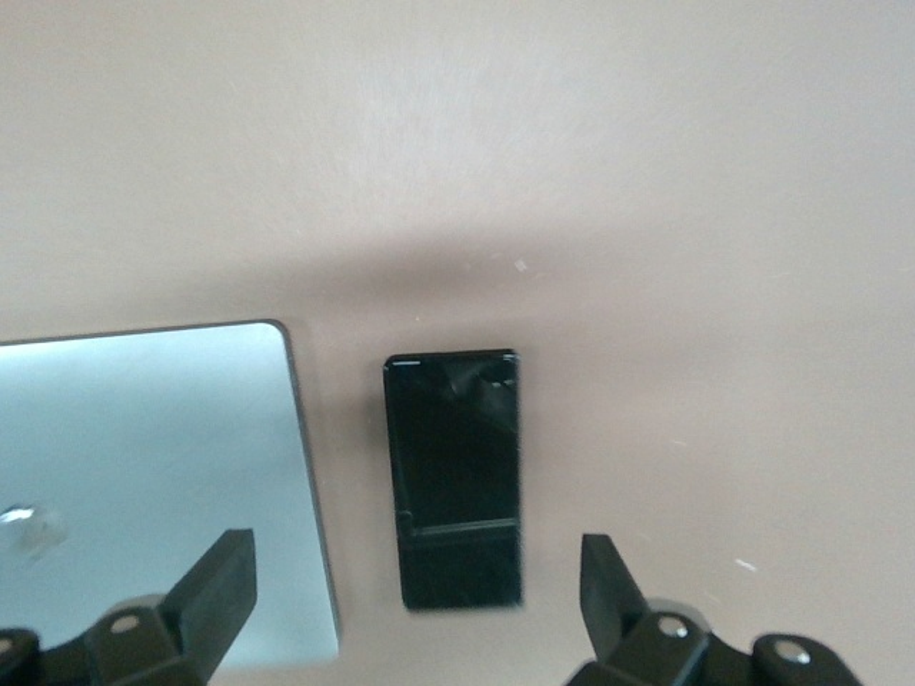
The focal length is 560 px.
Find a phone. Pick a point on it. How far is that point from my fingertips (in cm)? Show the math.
Where the fingertips would meet: pixel (424, 546), depth ≈ 16.4 cm
Phone: pixel (449, 400), depth ≈ 29.3 cm
Forward = object depth − fingertip depth = 29.3 − 16.4 = 12.9 cm
Right of the fingertips ≈ 0.5 cm
Down from the fingertips ≈ -3.0 cm
Straight-line distance = √(forward² + right² + down²) = √(12.9² + 0.5² + (-3.0)²) = 13.3 cm
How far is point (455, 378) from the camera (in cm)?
29.0
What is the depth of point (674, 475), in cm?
31.7
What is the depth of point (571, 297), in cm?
28.9
